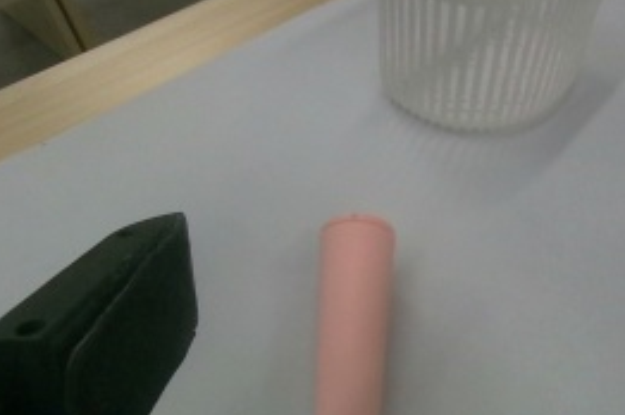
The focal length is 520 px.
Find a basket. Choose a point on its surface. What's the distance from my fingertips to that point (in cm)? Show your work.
Where the fingertips would meet: at (421, 234), depth ~ 11.4 cm
Basket: at (492, 22), depth ~ 22.4 cm
Forward = object depth - fingertip depth = 22.4 - 11.4 = 11.0 cm
Right of the fingertips ~ 4.0 cm
Down from the fingertips ~ -8.4 cm
Straight-line distance = sqrt(forward**2 + right**2 + down**2) = sqrt(11.0**2 + 4.0**2 + (-8.4)**2) = 14.4 cm
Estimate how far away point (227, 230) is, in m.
0.244
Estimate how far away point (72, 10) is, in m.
1.279
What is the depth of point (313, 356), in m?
0.206
